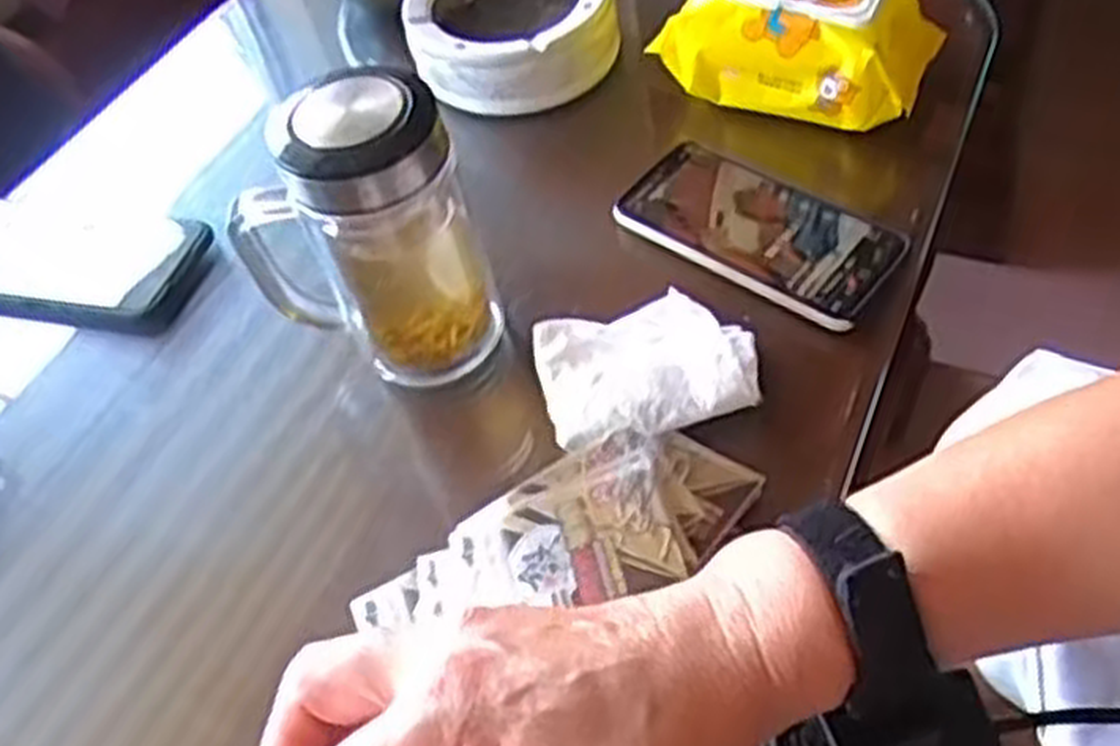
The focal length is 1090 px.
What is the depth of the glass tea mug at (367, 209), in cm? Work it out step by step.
Edge pixels: (328, 74), (426, 390)
Real span ≈ 16.4 cm
Apparent span = √((426 − 328)² + (390 − 74)²) = 331 px
Distance = focal length × real span ÷ apparent span = 1090 × 16.4 ÷ 331 = 54.0 cm
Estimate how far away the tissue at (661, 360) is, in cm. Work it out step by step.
Edge pixels: (542, 394), (754, 340)
Real span ≈ 11.2 cm
Apparent span = √((754 − 542)² + (394 − 340)²) = 219 px
Distance = focal length × real span ÷ apparent span = 1090 × 11.2 ÷ 219 = 55.7 cm
